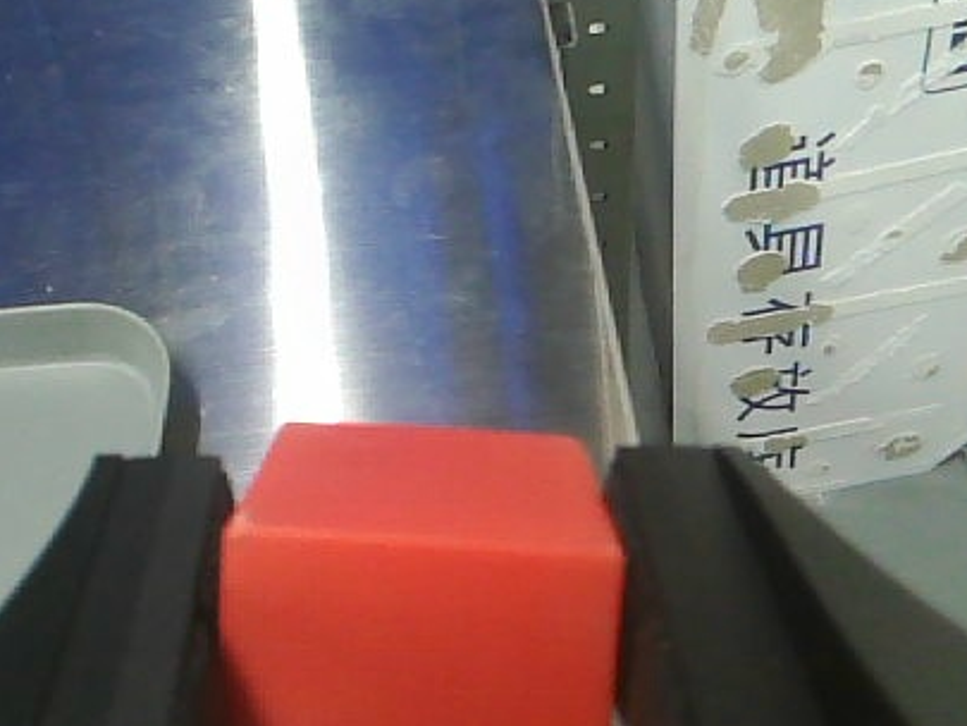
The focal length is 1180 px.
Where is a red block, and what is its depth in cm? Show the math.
Position in the image: (423, 579)
Edge pixels: (223, 624), (617, 624)
Size in pixels = 617 - 223 = 394 px
Actual size ≈ 3.3 cm
Distance from the camera = focal length × actual size / size in pixels = 1180 × 3.3 / 394 = 9.9 cm
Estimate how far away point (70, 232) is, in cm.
40.5
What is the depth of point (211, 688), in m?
0.095
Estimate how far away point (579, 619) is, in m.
0.099
